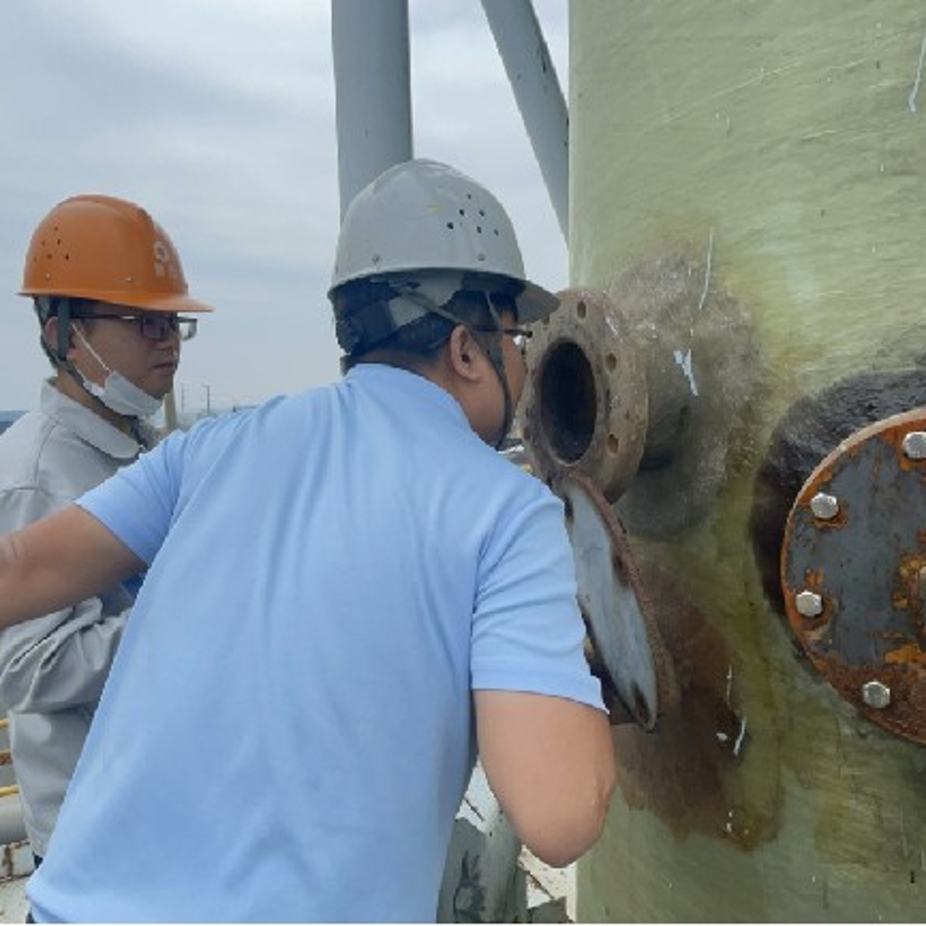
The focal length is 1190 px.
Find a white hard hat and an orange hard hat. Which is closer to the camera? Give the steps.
White hard hat: at (433, 232), depth ≈ 120.9 cm
Orange hard hat: at (107, 257), depth ≈ 192.2 cm
Compare the depths: 120.9 < 192.2
Closer to the camera: white hard hat
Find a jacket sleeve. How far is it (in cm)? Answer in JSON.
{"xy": [48, 638], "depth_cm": 151.6}
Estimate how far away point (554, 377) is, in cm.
138.1
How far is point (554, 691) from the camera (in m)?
1.013
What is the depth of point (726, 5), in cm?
118.9
